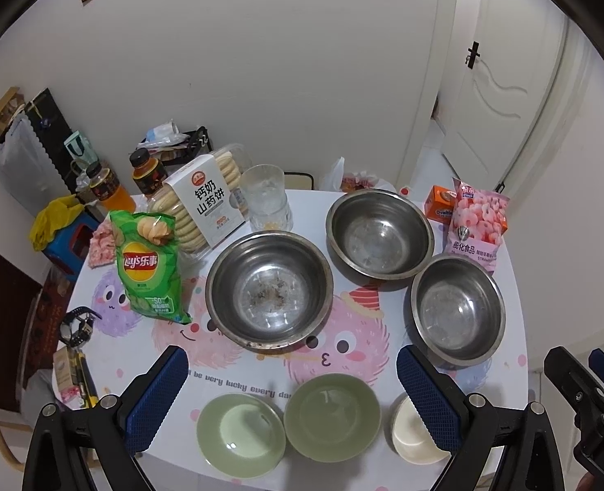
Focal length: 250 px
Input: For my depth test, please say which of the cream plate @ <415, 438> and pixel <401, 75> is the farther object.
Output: Pixel <401, 75> is more distant.
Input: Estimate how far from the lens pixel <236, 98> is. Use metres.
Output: 0.866 metres or so.
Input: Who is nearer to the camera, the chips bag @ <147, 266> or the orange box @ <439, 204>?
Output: the chips bag
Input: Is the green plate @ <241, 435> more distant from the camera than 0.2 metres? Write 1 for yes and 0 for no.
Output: 1
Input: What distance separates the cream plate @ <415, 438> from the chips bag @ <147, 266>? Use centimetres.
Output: That's roughly 47.3 centimetres.
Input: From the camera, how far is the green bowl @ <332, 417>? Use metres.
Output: Somewhere near 0.287 metres.
